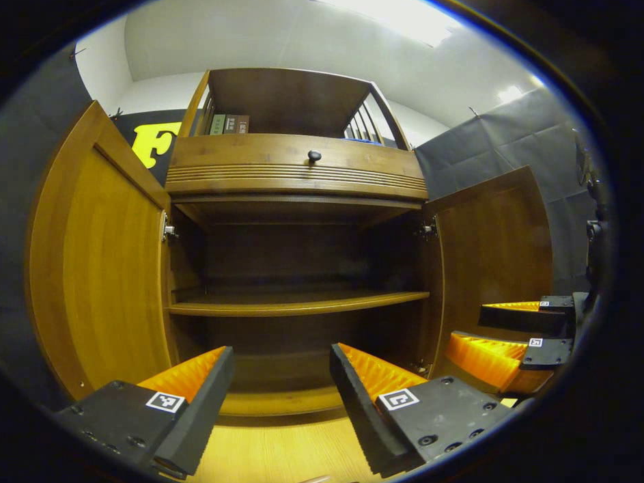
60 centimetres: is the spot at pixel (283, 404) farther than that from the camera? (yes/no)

No

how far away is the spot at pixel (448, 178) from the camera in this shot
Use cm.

107.9 centimetres, roughly.

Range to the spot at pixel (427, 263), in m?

About 0.467 metres from the camera.

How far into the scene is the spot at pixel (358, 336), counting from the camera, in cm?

I'd estimate 76.9 centimetres.

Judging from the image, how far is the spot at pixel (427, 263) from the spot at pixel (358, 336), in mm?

Roughly 475 millimetres.

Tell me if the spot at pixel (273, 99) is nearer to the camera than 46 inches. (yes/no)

Yes

